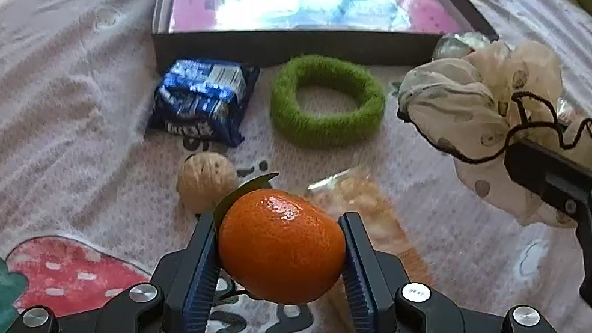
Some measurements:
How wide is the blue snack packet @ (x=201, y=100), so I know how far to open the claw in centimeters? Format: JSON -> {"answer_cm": 6}
